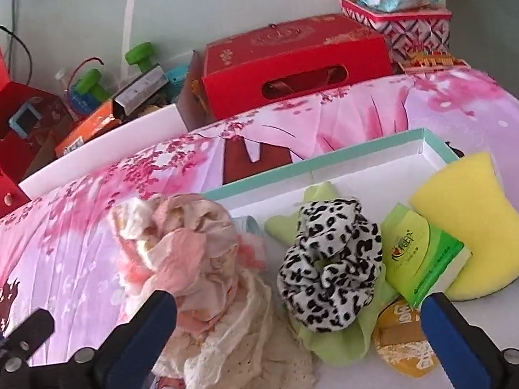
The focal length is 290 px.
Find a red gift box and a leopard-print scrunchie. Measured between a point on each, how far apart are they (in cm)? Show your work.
Red gift box: at (254, 69), depth ≈ 44.9 cm
Leopard-print scrunchie: at (334, 263), depth ≈ 15.4 cm
Gap across the image ≈ 27.4 cm
Depth gap = 44.9 - 15.4 = 29.5 cm
Straight-line distance = √(gap across the image² + depth gap²) = √(27.4² + 29.5²) = 40.3 cm
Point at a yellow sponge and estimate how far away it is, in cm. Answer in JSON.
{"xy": [464, 200], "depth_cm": 17.8}
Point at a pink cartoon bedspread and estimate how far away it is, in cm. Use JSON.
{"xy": [52, 254], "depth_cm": 29.8}
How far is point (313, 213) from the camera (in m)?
0.165
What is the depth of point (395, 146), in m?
0.276
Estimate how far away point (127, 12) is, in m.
0.499
